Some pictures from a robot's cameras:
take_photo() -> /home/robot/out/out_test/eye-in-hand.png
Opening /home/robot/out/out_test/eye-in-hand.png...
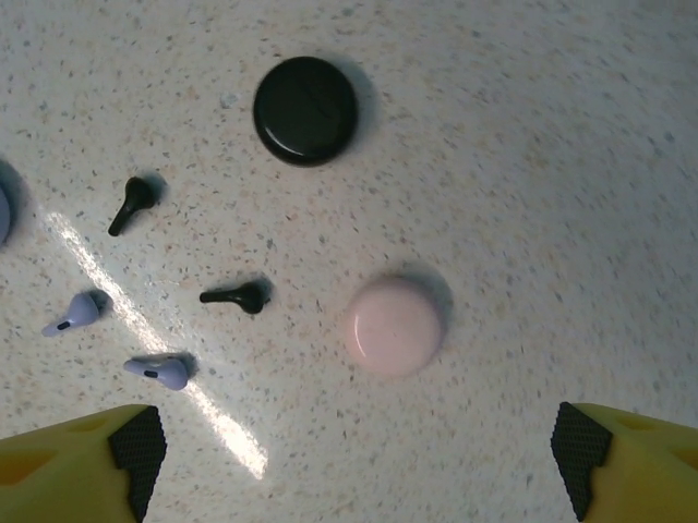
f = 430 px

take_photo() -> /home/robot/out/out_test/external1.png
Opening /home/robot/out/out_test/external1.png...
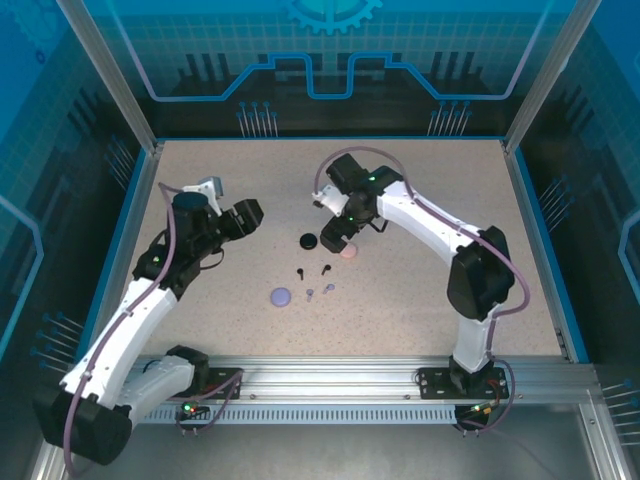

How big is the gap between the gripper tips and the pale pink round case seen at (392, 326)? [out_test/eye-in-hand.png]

Approximately 11.1 centimeters

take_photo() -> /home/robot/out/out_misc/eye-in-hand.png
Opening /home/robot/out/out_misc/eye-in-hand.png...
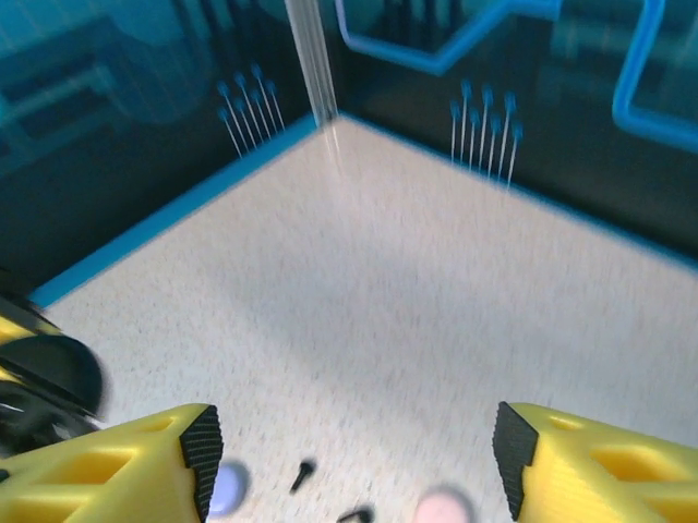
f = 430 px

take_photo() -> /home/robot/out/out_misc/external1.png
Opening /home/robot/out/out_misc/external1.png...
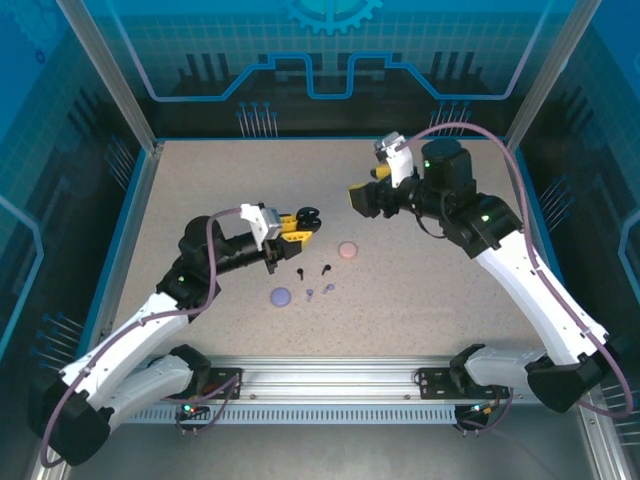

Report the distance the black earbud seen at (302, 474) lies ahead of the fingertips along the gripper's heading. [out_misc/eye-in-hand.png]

Approximately 22.4 centimeters

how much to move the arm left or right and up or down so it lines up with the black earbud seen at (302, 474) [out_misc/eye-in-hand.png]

Left 5.1 centimeters / down 30.8 centimeters

